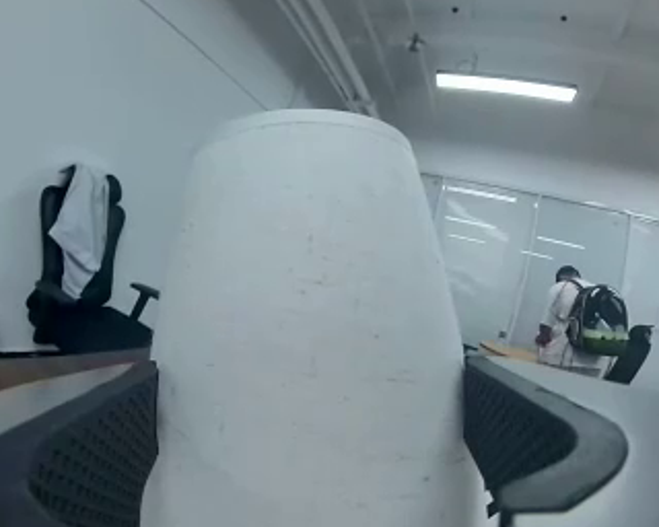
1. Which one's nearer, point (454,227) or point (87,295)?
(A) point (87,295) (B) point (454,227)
A
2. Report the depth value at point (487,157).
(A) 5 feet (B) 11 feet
B
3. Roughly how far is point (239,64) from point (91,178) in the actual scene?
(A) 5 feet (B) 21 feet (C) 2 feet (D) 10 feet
A
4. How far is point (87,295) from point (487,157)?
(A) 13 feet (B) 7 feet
A
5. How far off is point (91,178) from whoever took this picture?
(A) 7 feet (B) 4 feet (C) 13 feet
B
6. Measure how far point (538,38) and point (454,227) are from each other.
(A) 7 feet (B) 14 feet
A
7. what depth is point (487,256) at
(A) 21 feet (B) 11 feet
B
